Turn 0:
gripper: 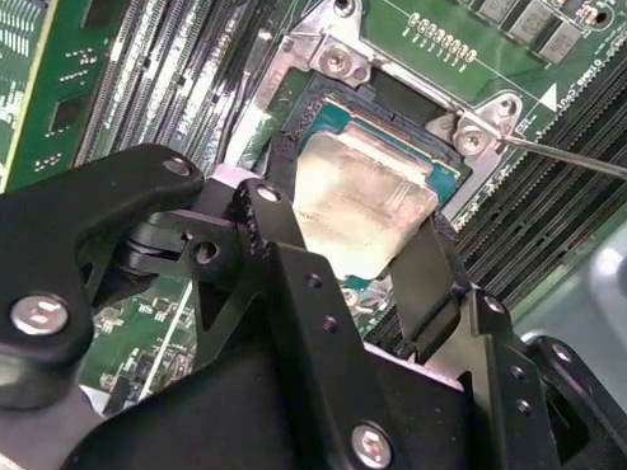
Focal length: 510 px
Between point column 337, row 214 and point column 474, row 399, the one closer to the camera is point column 474, row 399.
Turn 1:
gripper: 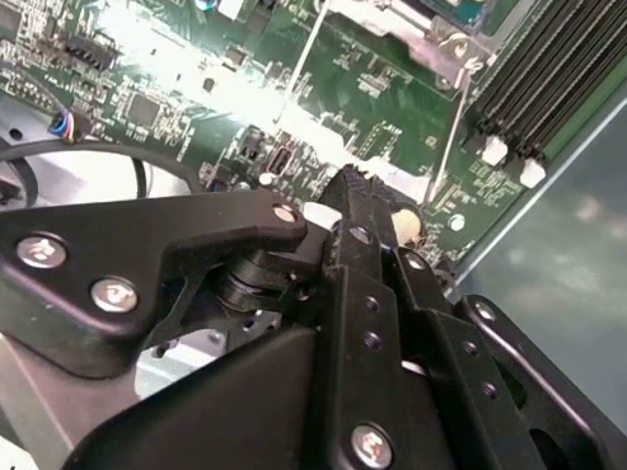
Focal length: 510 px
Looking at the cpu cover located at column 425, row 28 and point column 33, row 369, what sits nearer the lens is point column 33, row 369.
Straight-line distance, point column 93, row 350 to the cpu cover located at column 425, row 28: 164 mm.
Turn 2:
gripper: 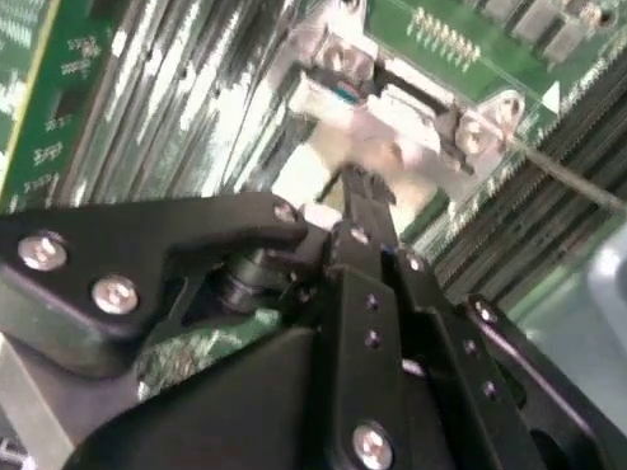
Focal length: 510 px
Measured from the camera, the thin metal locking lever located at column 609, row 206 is 163 mm away.
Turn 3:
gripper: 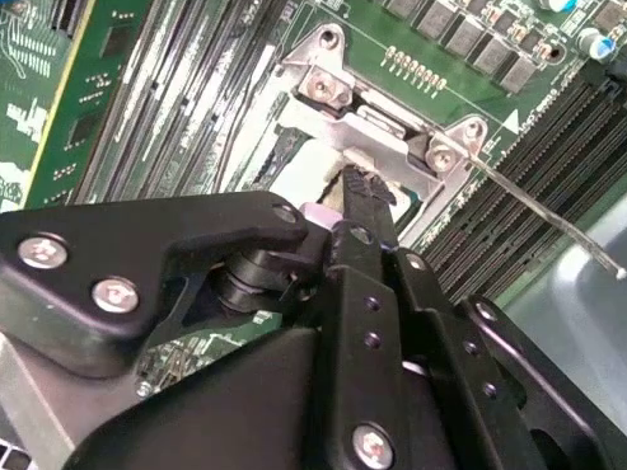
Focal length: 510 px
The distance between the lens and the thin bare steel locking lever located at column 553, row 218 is 181 mm.
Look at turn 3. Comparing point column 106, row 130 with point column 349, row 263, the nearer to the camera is point column 349, row 263.
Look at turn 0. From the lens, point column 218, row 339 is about 97 mm away.
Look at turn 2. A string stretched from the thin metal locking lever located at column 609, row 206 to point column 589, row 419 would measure 94 mm.
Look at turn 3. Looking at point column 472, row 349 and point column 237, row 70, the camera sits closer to point column 472, row 349.
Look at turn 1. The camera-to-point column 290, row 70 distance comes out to 199 mm.
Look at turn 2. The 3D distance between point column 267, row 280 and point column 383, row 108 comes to 60 mm.
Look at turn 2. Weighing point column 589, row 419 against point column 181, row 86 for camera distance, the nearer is point column 589, row 419.
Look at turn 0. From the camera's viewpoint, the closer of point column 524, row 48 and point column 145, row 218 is point column 145, row 218.
